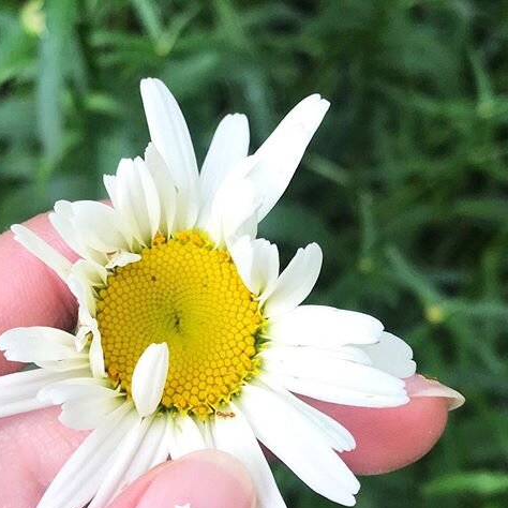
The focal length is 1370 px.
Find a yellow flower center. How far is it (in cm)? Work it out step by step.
Location: (182, 319)
Edge pixels: (142, 253), (229, 397)
Size in pixels = sqrt((229 - 142)^2 + (397 - 253)^2) = 168 px
True size: about 1.9 cm
Distance = focal length * true size / size in pixels = 1370 * 1.9 / 168 = 15.5 cm
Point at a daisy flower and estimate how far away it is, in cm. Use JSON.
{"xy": [194, 331], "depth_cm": 15.6}
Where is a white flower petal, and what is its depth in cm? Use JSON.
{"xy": [105, 487], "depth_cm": 15.4}
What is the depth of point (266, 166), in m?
0.153
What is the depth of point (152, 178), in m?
0.151
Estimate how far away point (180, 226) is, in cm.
15.9
